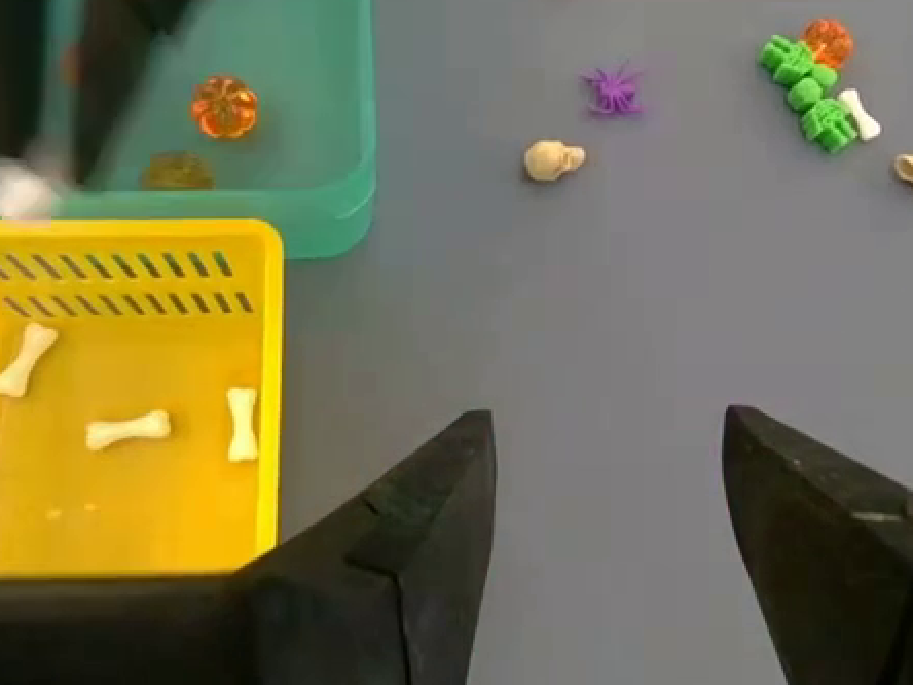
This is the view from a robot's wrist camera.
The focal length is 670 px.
As the camera sees it, are both 'the gripper isn't left of the bones' and 'the bones isn't right of the gripper' true?
Yes
If the arm must grab whichever item is horizontally nearer the right edge of the image, which does it take, the purple spider or the bones?
The purple spider
For the purple spider to be kept by the crop, which half of the frame should be trimmed off, right or left?
Left
